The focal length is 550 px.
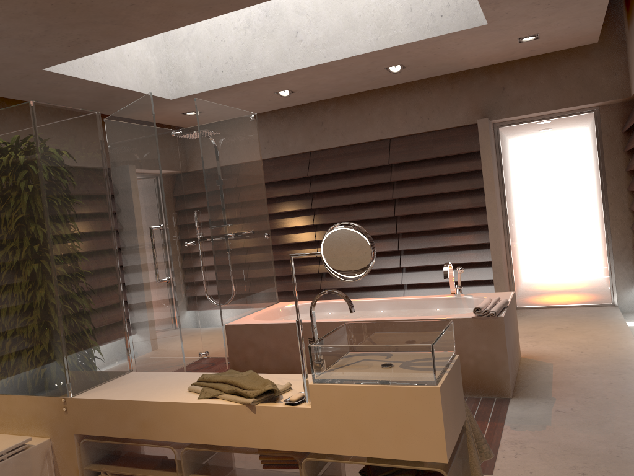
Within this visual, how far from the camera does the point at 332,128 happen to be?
20.7ft

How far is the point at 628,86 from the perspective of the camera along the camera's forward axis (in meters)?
5.09

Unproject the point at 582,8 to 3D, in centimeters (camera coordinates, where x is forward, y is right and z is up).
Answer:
(396, 191, 165)

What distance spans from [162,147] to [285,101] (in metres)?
1.53

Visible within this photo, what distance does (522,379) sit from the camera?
12.0 ft

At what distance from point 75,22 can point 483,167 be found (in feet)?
12.6

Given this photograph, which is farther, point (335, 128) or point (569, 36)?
point (335, 128)

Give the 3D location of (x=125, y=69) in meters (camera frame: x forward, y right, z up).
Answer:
(4.73, -1.65, 1.45)

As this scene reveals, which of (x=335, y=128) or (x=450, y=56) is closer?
(x=450, y=56)

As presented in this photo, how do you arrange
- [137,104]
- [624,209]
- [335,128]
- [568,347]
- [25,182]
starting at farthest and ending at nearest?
[335,128]
[624,209]
[568,347]
[137,104]
[25,182]

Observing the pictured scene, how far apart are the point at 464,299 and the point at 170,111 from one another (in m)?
3.58

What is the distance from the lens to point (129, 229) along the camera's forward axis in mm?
4277

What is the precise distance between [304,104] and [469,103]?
1.89m

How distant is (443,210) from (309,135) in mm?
1798

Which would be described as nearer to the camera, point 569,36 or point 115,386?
point 115,386

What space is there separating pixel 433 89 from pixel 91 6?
3.75m

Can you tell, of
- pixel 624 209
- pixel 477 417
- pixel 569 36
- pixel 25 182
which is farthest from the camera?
pixel 624 209

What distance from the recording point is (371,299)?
453cm

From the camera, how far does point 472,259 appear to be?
572 cm

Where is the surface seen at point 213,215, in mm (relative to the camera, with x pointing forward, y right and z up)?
(4147, -779, 171)

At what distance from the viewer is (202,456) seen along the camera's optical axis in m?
2.14

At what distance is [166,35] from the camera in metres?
5.23

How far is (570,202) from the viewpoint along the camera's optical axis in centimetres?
563
